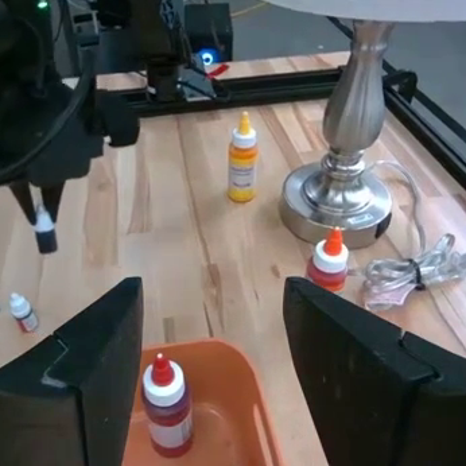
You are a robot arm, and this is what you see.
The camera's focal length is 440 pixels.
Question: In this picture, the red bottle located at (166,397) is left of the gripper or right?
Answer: left

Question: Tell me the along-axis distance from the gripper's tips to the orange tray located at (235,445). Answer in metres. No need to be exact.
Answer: 0.17

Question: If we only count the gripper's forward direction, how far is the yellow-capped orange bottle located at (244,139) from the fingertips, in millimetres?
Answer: 418

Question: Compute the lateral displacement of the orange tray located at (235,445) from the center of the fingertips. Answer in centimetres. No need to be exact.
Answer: right 3

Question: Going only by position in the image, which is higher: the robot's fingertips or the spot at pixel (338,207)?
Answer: the spot at pixel (338,207)

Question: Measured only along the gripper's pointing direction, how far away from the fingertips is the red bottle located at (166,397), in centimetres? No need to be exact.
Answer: 13

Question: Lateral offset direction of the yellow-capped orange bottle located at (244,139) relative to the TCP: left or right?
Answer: right

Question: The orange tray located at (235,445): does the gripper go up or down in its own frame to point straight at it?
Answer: down

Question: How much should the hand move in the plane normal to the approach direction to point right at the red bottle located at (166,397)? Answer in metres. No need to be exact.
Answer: left 0.02; down 0.15

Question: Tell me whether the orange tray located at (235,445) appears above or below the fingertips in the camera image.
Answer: below

